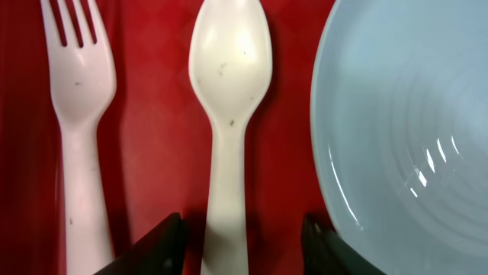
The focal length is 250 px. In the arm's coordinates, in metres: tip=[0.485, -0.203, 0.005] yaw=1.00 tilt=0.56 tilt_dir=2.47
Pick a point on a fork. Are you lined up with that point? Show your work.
Fork: at (77, 114)
Spot straight below the gripper: (242, 225)
Offset right in the picture ≈ -0.065 m
Offset up in the picture ≈ 0.042 m
Picture right, in the arm's axes = (cos(yaw), sin(yaw)) = (cos(1.00), sin(1.00)) = (0.540, 0.841)
Picture up, in the arm's axes = (-sin(yaw), cos(yaw)) = (-0.841, 0.540)
Move = offset right · picture right + offset up · picture up = -0.065 · (0.540, 0.841) + 0.042 · (-0.841, 0.540) = (-0.070, -0.032) m
New position = tip + move = (0.485, -0.203) + (-0.070, -0.032) = (0.415, -0.235) m
Distance to move = √((-0.070)² + (-0.032)²) = 0.077 m
Lined up (within 0.02 m)? 0.077 ≥ 0.02, so no
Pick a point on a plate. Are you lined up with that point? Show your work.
Plate: at (412, 114)
Spot straight below the gripper: (242, 225)
Offset right in the picture ≈ 0.077 m
Offset up in the picture ≈ 0.046 m
Picture right, in the arm's axes = (cos(yaw), sin(yaw)) = (cos(1.00), sin(1.00)) = (0.540, 0.841)
Picture up, in the arm's axes = (-sin(yaw), cos(yaw)) = (-0.841, 0.540)
Move = offset right · picture right + offset up · picture up = 0.077 · (0.540, 0.841) + 0.046 · (-0.841, 0.540) = (0.003, 0.090) m
New position = tip + move = (0.485, -0.203) + (0.003, 0.090) = (0.488, -0.113) m
Distance to move = √(0.003² + 0.090²) = 0.090 m
Lined up (within 0.02 m)? 0.090 ≥ 0.02, so no
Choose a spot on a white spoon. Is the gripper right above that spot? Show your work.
White spoon: at (229, 114)
Spot straight below the gripper: (242, 225)
Offset right in the picture ≈ -0.005 m
Offset up in the picture ≈ 0.042 m
Picture right, in the arm's axes = (cos(yaw), sin(yaw)) = (cos(1.00), sin(1.00)) = (0.540, 0.841)
Picture up, in the arm's axes = (-sin(yaw), cos(yaw)) = (-0.841, 0.540)
Move = offset right · picture right + offset up · picture up = -0.005 · (0.540, 0.841) + 0.042 · (-0.841, 0.540) = (-0.038, 0.018) m
New position = tip + move = (0.485, -0.203) + (-0.038, 0.018) = (0.447, -0.185) m
Distance to move = √((-0.038)² + 0.018²) = 0.042 m
Lined up (within 0.02 m)? 0.042 ≥ 0.02, so no
